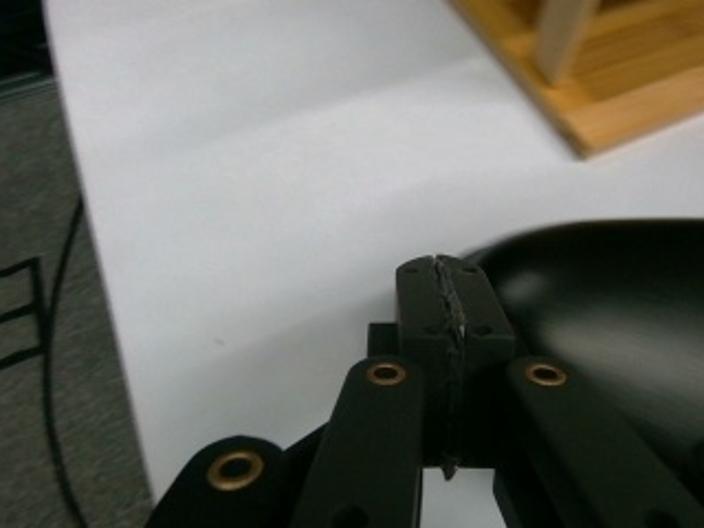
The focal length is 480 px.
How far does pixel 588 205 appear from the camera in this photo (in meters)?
0.192

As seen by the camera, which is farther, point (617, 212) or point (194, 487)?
point (617, 212)

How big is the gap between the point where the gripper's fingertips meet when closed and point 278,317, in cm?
8.4

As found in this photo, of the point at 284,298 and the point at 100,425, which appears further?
the point at 100,425

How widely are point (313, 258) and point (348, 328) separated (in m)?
0.032

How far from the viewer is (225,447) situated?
61mm

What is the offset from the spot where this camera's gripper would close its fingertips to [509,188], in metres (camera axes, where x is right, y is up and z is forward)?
(0.047, 0.040, 0.086)

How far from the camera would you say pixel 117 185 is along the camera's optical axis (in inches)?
8.35

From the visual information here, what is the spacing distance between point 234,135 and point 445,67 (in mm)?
106

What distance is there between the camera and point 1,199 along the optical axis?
114.3 cm

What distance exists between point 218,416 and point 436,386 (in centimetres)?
11.0

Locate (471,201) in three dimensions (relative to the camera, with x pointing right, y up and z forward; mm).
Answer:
(50, 26, 196)

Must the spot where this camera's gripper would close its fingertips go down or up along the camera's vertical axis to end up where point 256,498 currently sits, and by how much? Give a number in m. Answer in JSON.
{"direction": "down", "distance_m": 0.018}

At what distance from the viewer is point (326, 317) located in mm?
179

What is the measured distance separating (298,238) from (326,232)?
12 mm

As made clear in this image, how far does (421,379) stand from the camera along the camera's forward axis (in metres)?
0.071

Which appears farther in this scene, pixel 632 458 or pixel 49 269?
pixel 49 269

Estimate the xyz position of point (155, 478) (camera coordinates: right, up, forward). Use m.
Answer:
(-0.063, -0.069, 0.160)

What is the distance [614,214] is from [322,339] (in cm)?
13.0

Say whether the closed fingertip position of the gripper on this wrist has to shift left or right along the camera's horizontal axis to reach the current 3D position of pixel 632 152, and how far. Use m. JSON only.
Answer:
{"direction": "right", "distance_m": 0.105}

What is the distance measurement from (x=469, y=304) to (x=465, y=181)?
125 mm

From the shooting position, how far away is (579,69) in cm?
21.9

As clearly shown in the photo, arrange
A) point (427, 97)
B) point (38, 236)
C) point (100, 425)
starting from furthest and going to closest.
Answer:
point (38, 236) > point (100, 425) > point (427, 97)

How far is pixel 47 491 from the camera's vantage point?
864mm

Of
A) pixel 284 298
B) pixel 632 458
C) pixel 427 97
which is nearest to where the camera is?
pixel 632 458

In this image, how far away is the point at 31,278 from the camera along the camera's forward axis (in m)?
1.049

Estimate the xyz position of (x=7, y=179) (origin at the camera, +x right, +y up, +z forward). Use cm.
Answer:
(-78.8, 19.5, 116.7)
